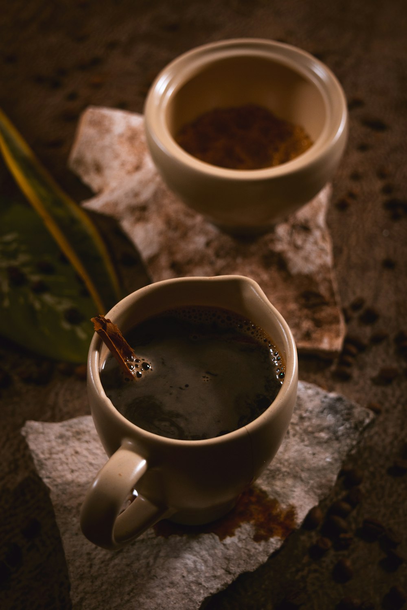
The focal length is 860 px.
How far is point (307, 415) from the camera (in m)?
0.373
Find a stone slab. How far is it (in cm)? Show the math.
Location: (205, 243)
Endpoints: (74, 146), (342, 316)
Apparent span = √((342 - 74)² + (316 - 146)²) = 317 px
Real span ≈ 16.5 cm
Distance = focal length · real span / apparent span = 860 · 16.5 / 317 = 44.8 cm
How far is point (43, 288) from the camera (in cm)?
43.5
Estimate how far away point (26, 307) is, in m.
0.430
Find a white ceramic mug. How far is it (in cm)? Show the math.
Location: (176, 460)
Endpoints: (119, 546), (245, 277)
Apparent span = √((245 - 119)² + (546 - 277)²) = 297 px
Real span ≈ 10.2 cm
Distance = focal length · real span / apparent span = 860 · 10.2 / 297 = 29.5 cm
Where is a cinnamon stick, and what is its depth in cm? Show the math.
Location: (120, 348)
Endpoints: (95, 316), (142, 375)
Apparent span = √((142 - 95)² + (375 - 316)²) = 75 px
Real span ≈ 2.7 cm
Distance = focal length · real span / apparent span = 860 · 2.7 / 75 = 31.0 cm
